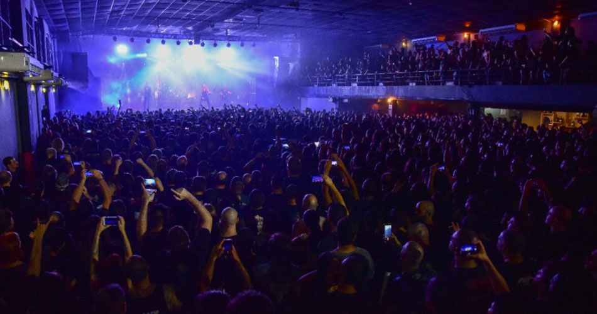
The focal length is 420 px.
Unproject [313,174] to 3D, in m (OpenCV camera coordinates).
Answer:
(0.25, 0.28, 6.95)

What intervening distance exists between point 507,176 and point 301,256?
182 inches

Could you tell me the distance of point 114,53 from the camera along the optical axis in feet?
122

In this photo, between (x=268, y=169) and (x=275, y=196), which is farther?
(x=268, y=169)

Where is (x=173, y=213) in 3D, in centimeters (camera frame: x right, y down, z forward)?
(-150, 67, 508)

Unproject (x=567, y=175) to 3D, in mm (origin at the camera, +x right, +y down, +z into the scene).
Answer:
(4188, 288, 6586)

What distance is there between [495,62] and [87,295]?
640 inches

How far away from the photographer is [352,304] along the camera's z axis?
2.81 metres

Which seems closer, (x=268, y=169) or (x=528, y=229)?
(x=528, y=229)

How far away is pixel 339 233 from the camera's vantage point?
135 inches

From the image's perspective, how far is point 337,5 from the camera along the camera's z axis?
19.5m

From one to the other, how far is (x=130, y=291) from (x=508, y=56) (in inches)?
652

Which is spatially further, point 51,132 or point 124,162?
point 51,132

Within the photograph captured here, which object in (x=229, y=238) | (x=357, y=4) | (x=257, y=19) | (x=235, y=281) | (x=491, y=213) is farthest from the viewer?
(x=257, y=19)

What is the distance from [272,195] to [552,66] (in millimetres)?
12533

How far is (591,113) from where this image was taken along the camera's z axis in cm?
1414

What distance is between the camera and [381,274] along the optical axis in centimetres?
352

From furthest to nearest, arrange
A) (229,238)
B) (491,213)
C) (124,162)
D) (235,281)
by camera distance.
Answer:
(124,162) > (491,213) > (229,238) > (235,281)

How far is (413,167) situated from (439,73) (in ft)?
43.5

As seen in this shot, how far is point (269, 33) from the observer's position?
97.2 feet

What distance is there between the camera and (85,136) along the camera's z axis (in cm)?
1188

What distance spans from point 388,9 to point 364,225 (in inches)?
702

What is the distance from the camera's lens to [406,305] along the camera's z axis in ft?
9.90
